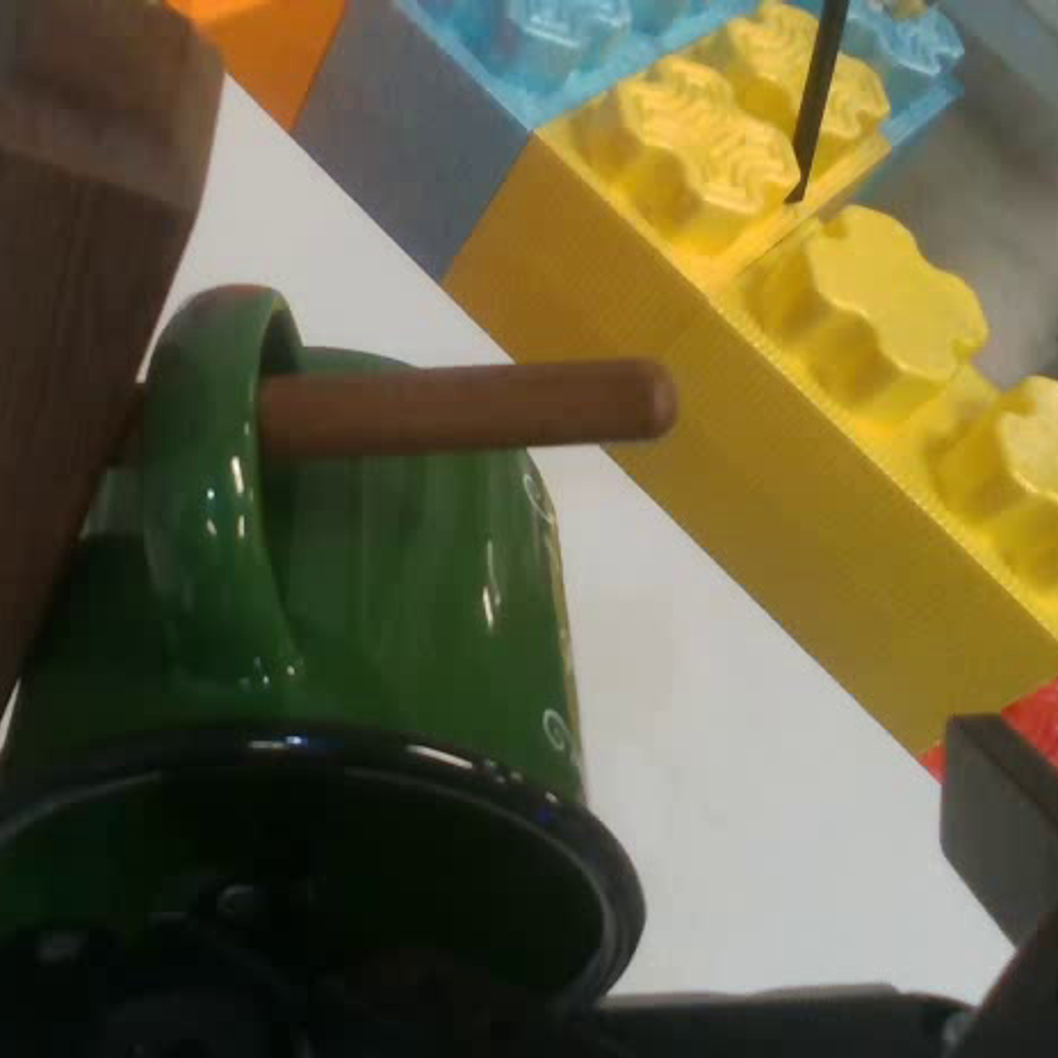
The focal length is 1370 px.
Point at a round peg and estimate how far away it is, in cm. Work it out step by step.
Location: (475, 404)
Edges: (263, 417), (676, 400)
Size in the image = sqrt((676 - 263)**2 + (417 - 400)**2) = 413 px
True size ~ 4.4 cm
Depth = focal length * true size / size in the image = 1370 * 4.4 / 413 = 14.6 cm
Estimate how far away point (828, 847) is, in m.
0.51
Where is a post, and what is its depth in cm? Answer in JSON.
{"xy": [19, 411], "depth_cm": 13.9}
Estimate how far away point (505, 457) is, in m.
0.19
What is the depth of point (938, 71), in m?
1.00
